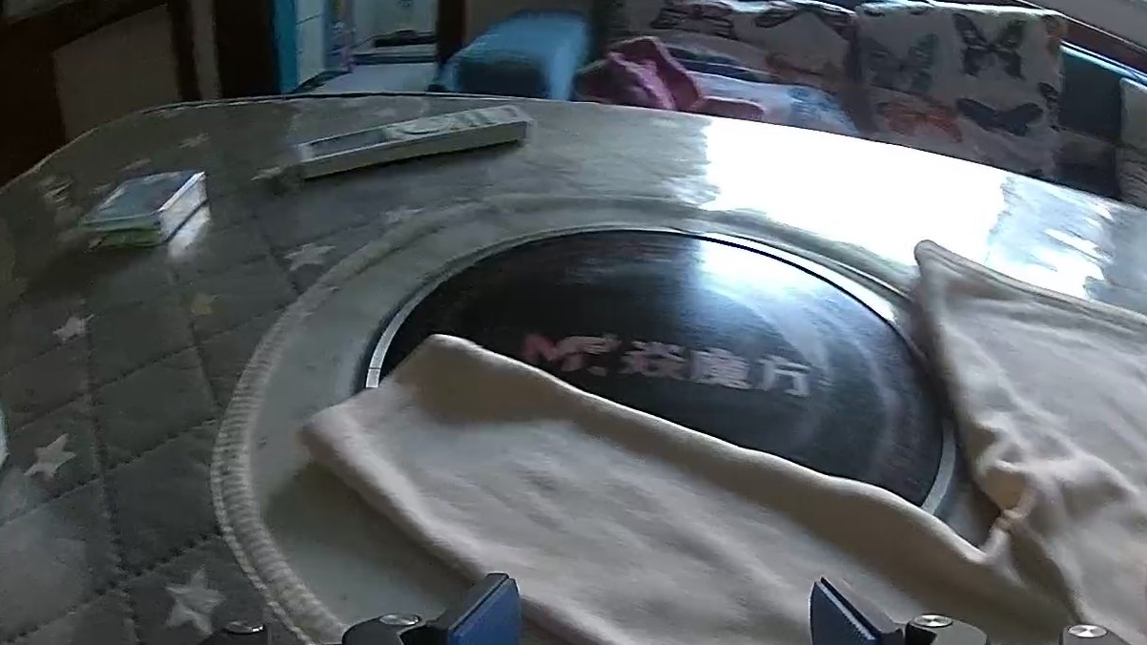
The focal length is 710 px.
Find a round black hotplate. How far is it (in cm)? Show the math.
Pixel: (663, 339)
Opposite edges: (446, 283), (934, 399)
Span in pixels = sqrt((934 - 446)**2 + (399 - 283)**2) = 502 px
Real span ~ 20.9 cm
Distance from the camera = focal length * real span / span in pixels = 710 * 20.9 / 502 = 29.6 cm
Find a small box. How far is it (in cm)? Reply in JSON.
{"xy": [148, 210], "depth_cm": 28.9}
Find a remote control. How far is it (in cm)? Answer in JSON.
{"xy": [415, 138], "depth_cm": 38.2}
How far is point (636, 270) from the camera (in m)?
0.315
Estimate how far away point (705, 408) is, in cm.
25.0
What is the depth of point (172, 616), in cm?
15.1
